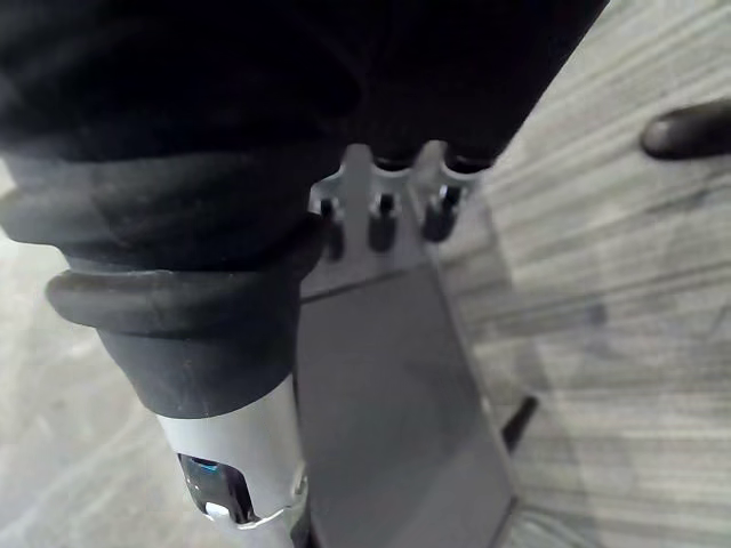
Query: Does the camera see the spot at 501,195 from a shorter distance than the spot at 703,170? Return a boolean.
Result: False
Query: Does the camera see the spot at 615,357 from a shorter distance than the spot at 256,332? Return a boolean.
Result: False
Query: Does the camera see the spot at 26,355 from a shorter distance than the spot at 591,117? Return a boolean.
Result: True
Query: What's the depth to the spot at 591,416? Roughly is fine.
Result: 25 inches.
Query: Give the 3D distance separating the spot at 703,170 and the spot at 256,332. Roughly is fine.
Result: 25 inches.
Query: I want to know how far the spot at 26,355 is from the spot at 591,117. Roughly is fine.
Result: 32 inches.
